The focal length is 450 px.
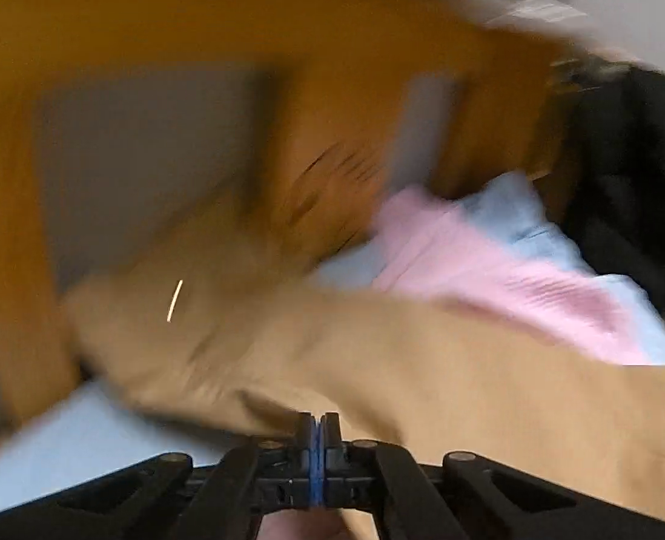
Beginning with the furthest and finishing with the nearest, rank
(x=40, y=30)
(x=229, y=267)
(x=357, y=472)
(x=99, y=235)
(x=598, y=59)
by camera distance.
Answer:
(x=598, y=59), (x=229, y=267), (x=99, y=235), (x=40, y=30), (x=357, y=472)

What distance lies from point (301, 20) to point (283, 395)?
21.7 cm

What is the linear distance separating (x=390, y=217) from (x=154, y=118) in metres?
0.229

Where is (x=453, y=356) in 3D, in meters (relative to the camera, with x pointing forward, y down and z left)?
(0.278, 0.054, -0.077)

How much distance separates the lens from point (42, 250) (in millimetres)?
194

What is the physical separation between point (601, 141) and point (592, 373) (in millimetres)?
585

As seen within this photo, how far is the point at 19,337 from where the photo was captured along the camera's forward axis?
19.5 cm

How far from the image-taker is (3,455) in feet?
0.589

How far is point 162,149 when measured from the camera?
0.866 ft

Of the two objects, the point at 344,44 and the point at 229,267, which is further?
the point at 229,267

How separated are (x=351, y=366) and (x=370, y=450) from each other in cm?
16.2

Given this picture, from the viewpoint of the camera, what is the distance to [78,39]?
6.23 inches

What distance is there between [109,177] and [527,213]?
0.415m

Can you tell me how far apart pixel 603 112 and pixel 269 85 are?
26.41 inches

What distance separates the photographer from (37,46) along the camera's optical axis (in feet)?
0.472

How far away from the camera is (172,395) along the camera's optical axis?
230 millimetres

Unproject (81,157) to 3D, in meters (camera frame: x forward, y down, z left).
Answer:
(0.210, -0.063, 0.131)

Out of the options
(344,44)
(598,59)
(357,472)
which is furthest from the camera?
(598,59)

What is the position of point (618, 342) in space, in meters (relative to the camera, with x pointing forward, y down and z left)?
(0.330, 0.055, -0.245)

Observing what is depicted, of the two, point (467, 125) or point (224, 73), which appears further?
point (467, 125)

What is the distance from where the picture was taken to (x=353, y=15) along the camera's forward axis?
270mm

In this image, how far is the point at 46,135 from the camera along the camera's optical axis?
18.5 cm
